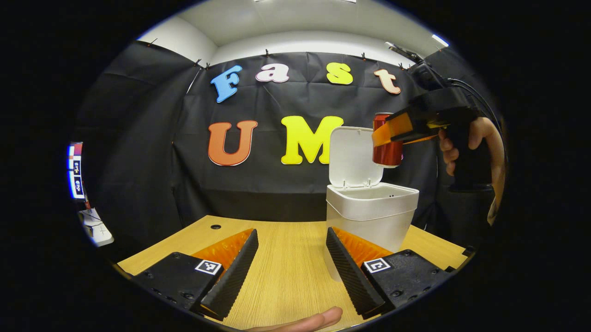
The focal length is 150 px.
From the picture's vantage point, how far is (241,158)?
2.257 ft

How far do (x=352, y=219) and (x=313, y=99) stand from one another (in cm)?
74.9

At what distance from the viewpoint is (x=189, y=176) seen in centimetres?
65.9

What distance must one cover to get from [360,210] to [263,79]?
911 mm

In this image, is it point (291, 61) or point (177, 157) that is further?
point (291, 61)

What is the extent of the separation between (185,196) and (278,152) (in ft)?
1.958

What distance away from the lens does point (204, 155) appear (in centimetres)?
67.5

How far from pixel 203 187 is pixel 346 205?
2.298 ft

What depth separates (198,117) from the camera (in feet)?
2.214

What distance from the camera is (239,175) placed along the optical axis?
0.677m

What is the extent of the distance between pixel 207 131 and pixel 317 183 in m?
0.665

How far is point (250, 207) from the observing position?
669mm

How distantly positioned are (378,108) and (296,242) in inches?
35.78

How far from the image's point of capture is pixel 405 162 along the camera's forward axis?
2.318 feet

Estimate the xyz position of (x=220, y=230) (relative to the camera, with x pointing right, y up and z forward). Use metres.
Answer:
(-0.312, -0.290, 0.522)

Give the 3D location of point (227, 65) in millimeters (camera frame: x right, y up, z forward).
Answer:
(-469, 841, 706)

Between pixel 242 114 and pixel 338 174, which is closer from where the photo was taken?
pixel 338 174

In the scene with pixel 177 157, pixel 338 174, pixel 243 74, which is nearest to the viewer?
pixel 338 174

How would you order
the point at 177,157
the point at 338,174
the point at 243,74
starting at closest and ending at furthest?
1. the point at 338,174
2. the point at 177,157
3. the point at 243,74

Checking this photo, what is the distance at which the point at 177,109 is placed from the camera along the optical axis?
614 millimetres

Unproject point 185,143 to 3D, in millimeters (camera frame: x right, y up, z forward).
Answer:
(-604, 172, 649)

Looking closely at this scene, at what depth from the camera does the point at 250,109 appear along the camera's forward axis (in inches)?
28.18

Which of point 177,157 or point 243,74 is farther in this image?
point 243,74
